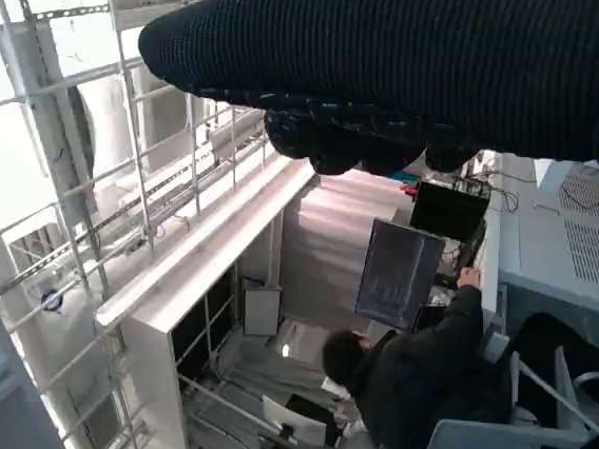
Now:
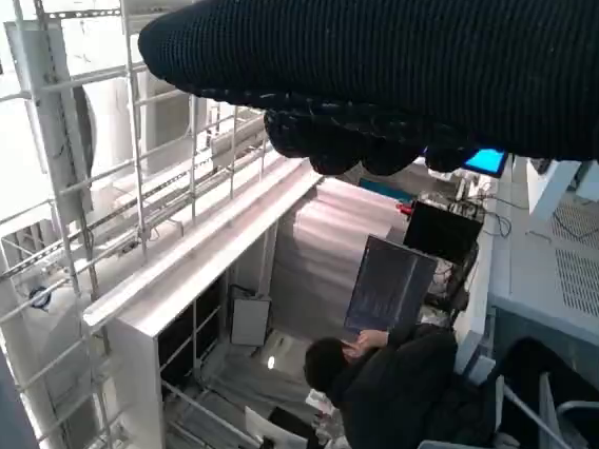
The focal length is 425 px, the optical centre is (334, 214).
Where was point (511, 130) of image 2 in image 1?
on the gripper
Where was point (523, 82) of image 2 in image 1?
on the gripper
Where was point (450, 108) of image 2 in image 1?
on the gripper
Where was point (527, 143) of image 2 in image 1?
on the gripper
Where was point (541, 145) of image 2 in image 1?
on the gripper
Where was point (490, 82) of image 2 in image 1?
on the gripper
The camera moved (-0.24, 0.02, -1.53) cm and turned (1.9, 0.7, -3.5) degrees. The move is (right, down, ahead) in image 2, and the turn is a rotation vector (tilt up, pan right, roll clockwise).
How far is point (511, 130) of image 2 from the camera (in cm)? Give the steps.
Same point in image 1: it moves with the camera, so can't triangulate
Estimated depth: about 6.3 cm
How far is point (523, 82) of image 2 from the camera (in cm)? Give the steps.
Same point in image 1: it moves with the camera, so can't triangulate
Estimated depth: about 6.0 cm
